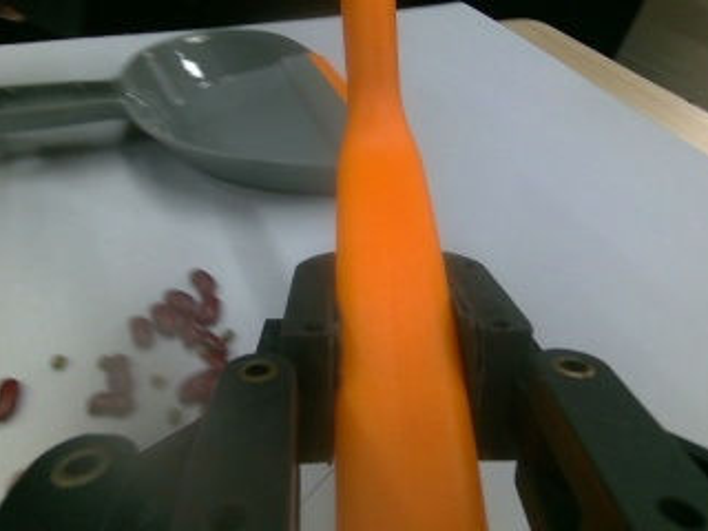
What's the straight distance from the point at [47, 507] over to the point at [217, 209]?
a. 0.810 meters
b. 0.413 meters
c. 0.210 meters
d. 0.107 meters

c. 0.210 meters

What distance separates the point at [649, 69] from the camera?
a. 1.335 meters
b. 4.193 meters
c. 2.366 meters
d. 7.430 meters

a. 1.335 meters

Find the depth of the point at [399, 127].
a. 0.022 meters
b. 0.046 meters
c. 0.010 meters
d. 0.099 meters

d. 0.099 meters

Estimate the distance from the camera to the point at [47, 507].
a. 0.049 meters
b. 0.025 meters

a. 0.049 meters

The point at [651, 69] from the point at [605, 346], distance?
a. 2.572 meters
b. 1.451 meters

b. 1.451 meters

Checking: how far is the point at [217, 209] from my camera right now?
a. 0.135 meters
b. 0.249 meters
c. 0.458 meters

b. 0.249 meters

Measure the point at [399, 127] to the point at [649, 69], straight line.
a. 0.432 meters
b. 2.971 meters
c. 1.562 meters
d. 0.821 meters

c. 1.562 meters

